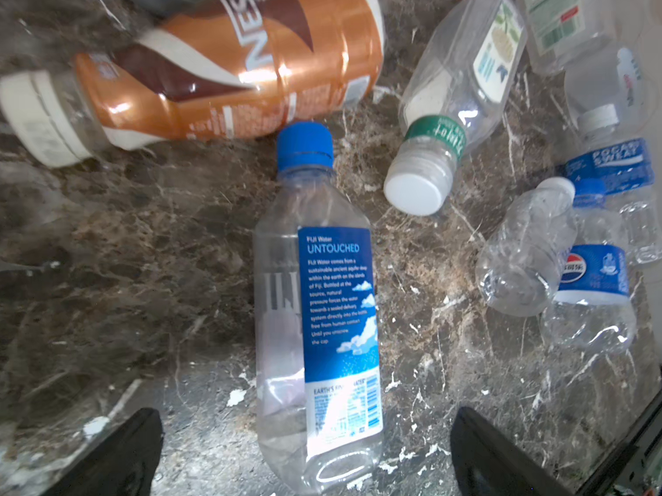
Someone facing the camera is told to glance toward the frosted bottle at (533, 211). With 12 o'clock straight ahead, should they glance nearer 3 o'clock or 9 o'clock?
9 o'clock
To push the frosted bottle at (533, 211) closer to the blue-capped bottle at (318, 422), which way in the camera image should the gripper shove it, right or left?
left
